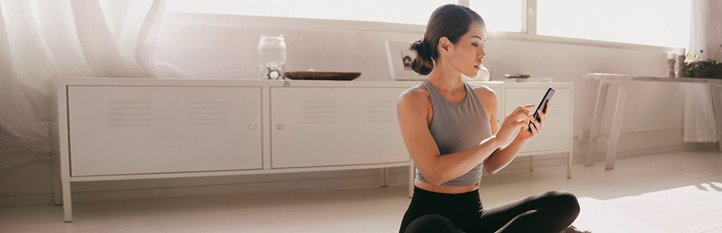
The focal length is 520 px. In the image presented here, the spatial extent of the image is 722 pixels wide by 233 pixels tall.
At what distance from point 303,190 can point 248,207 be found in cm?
44

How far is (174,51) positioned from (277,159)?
29.0 inches

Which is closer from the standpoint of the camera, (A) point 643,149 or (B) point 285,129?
(B) point 285,129

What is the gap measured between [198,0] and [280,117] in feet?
2.46

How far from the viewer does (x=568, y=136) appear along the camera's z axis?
3.06 metres

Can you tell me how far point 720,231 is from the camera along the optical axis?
196cm

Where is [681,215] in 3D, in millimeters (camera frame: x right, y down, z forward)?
(1354, 420, 2202)

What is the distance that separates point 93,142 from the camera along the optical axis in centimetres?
206

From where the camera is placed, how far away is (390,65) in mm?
2692

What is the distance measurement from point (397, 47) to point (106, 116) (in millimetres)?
1427

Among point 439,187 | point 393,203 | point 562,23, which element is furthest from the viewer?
point 562,23

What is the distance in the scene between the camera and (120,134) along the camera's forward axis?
6.88 feet

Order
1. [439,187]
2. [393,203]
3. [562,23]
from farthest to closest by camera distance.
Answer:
[562,23] → [393,203] → [439,187]

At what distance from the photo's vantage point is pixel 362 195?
267 centimetres

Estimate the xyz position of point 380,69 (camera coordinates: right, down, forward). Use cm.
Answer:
(11, -27, 294)

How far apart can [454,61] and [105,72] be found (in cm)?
161

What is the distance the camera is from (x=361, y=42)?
2884 mm

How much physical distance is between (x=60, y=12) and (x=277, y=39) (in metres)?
0.91

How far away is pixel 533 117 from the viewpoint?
4.08ft

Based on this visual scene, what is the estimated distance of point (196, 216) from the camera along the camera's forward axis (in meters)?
2.22

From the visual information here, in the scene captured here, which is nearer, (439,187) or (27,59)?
(439,187)

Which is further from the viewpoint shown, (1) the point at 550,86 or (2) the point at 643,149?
(2) the point at 643,149

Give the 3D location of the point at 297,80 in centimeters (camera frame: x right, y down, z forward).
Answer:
(-29, -17, 238)
